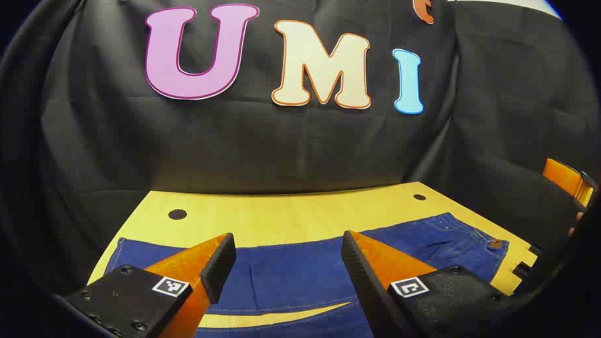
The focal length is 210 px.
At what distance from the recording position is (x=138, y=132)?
54.9cm

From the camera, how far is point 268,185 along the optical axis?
748 mm

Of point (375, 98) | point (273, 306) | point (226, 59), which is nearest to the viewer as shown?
point (273, 306)

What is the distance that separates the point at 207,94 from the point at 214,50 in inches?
6.42

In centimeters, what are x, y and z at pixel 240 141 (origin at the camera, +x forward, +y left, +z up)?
(65.3, 19.5, 9.9)

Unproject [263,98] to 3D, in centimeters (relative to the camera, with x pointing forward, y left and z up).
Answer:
(61.1, 11.5, 24.7)

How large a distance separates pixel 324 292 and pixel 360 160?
1.927ft

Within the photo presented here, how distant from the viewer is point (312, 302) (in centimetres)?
30.9

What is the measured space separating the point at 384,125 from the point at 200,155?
0.693 m

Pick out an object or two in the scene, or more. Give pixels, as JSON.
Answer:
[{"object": "yellow wooden table", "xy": [278, 213]}]

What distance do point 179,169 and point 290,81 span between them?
1.650ft

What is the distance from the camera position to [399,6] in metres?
0.575

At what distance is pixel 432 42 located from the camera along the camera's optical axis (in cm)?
67.9

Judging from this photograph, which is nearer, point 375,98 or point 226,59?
point 226,59

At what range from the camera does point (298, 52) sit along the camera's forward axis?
0.570m

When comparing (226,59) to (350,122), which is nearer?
(226,59)

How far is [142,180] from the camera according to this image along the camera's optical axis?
0.619 m

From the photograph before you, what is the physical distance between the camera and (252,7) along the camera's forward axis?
0.461 m
